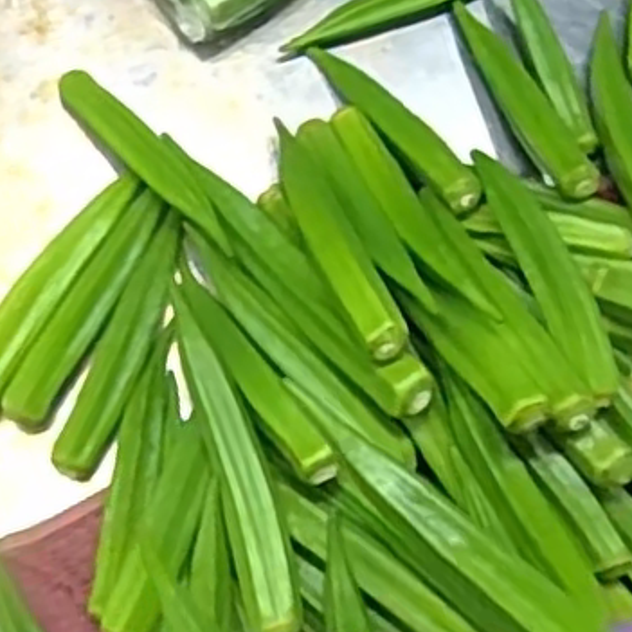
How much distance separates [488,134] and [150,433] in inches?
9.25

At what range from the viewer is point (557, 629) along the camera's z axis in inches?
13.14

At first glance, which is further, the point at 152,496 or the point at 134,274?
the point at 134,274

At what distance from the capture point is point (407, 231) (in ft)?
1.52

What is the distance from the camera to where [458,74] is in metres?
0.56

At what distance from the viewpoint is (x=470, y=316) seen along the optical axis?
0.44 m

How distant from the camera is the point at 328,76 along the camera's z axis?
541 millimetres

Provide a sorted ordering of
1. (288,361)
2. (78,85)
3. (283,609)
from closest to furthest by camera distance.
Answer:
(283,609), (288,361), (78,85)

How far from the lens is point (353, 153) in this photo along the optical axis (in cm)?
49.9

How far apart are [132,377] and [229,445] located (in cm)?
6.3

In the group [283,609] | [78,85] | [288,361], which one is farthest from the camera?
[78,85]

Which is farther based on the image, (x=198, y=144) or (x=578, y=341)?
(x=198, y=144)

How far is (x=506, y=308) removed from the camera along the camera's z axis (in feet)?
1.46

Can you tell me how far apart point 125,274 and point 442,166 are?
6.14 inches

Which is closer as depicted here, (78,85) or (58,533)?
(58,533)

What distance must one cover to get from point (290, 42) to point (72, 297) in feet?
0.60

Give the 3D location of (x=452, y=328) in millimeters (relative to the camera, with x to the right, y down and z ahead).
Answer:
(57, 5, 441)

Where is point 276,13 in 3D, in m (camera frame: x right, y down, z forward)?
(-0.021, -0.163, 0.557)

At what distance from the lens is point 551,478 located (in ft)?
1.46

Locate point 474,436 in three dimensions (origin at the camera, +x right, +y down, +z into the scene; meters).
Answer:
(0.065, 0.049, 0.442)

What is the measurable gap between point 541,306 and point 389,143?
0.367 ft

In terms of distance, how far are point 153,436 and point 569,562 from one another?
17.9 centimetres

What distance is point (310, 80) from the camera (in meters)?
0.54
